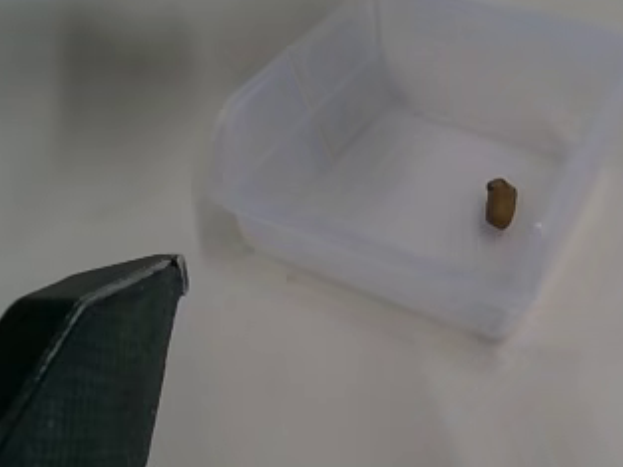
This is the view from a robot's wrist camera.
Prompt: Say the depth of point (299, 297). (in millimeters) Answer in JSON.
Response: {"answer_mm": 246}

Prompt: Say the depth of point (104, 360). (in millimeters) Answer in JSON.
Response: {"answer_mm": 78}

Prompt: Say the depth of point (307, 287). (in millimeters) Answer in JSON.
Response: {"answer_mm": 249}

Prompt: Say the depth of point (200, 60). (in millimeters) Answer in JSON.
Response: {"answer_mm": 354}

